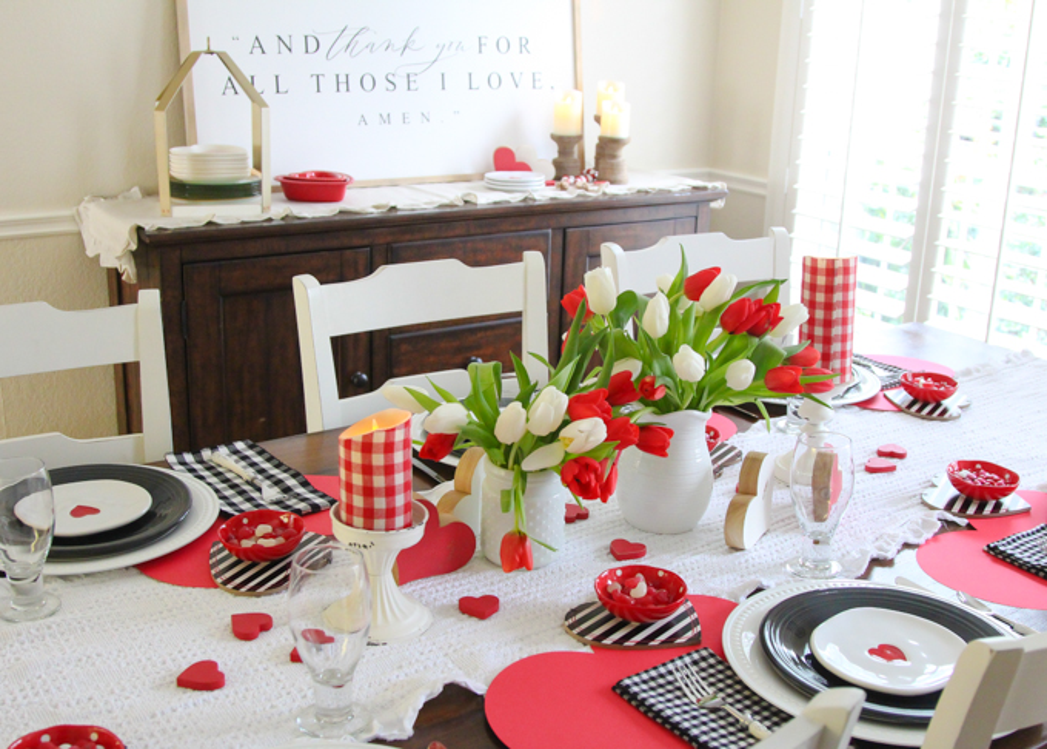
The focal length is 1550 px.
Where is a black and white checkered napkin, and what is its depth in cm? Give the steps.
Pixel: (247, 490)
Edge pixels: (167, 455), (333, 503)
Size in pixels = sqrt((333 - 167)^2 + (503 - 455)^2) = 173 px
Physical size ≈ 24.0 cm
Distance = focal length * physical size / size in pixels = 1550 * 24.0 / 173 = 215.0 cm
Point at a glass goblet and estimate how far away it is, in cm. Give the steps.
Pixel: (330, 634)
Edge pixels: (327, 544), (334, 737)
Size in pixels = sqrt((334 - 327)^2 + (737 - 544)^2) = 193 px
Physical size ≈ 19.7 cm
Distance = focal length * physical size / size in pixels = 1550 * 19.7 / 193 = 158.2 cm
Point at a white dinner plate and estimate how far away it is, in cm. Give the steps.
Pixel: (767, 675)
Edge pixels: (727, 623), (924, 731)
Size in pixels = sqrt((924 - 727)^2 + (731 - 623)^2) = 225 px
Physical size ≈ 24.9 cm
Distance = focal length * physical size / size in pixels = 1550 * 24.9 / 225 = 171.5 cm
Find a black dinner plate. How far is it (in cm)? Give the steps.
Pixel: (839, 600)
Edge pixels: (759, 634), (1000, 634)
Size in pixels = 1000 - 759 = 241 px
Physical size ≈ 27.3 cm
Distance = focal length * physical size / size in pixels = 1550 * 27.3 / 241 = 175.6 cm
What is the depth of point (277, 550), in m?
1.918
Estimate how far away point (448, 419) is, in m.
1.883
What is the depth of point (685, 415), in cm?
200.8
